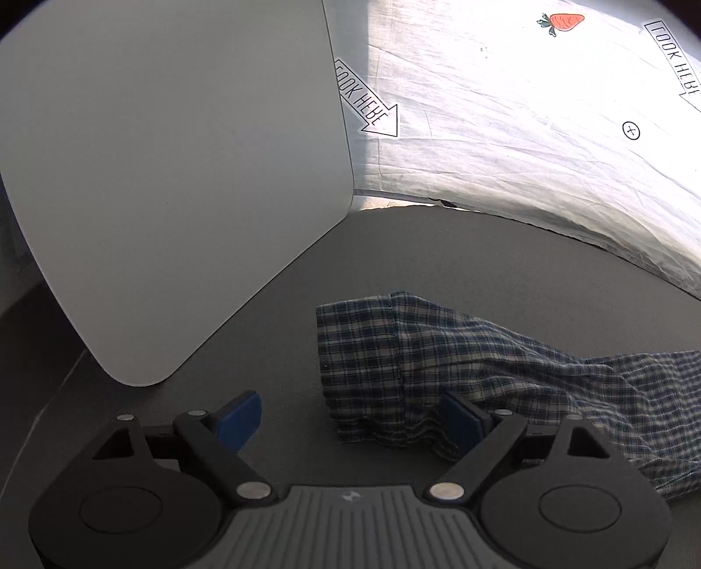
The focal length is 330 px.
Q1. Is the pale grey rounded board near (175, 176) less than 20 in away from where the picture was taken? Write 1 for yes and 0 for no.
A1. 1

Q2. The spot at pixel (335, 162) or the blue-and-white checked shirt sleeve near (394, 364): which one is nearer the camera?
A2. the blue-and-white checked shirt sleeve near (394, 364)

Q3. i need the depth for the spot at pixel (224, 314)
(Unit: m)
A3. 0.284 m

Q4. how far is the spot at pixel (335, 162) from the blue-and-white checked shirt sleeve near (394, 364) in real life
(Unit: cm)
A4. 30.0 cm

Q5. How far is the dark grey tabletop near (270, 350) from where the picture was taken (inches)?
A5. 10.2 in

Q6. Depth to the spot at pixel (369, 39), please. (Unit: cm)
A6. 31.7 cm

